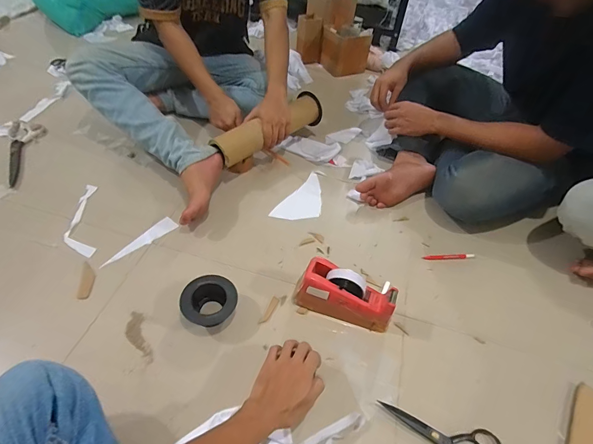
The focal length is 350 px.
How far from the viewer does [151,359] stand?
2.152ft

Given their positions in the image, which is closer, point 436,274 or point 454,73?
point 436,274

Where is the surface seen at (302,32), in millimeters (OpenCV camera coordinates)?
(27, -822, 1517)

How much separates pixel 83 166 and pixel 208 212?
0.422 meters

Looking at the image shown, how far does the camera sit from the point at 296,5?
1.708 m

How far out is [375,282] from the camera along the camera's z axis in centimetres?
79.6

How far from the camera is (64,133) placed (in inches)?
43.11

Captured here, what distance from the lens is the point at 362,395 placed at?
0.635 m

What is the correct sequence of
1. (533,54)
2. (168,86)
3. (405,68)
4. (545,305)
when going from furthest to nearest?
(168,86) → (405,68) → (533,54) → (545,305)

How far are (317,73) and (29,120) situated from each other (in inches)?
42.25

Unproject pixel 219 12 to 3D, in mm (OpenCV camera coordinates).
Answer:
(-240, -656, 1095)

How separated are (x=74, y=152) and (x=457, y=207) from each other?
1092 millimetres

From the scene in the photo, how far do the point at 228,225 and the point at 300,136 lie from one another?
451 millimetres

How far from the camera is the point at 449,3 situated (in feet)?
7.629

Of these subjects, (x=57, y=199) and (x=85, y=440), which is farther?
(x=57, y=199)

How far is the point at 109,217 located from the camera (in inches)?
34.53

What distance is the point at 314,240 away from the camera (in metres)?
0.875

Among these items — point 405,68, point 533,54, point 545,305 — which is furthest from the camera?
point 405,68

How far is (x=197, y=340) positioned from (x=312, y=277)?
0.839 ft

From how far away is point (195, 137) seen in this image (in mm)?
1171

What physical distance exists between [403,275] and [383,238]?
11.5cm

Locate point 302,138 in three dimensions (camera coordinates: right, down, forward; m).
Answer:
(0.021, -0.283, 1.176)

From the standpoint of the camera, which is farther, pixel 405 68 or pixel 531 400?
pixel 405 68
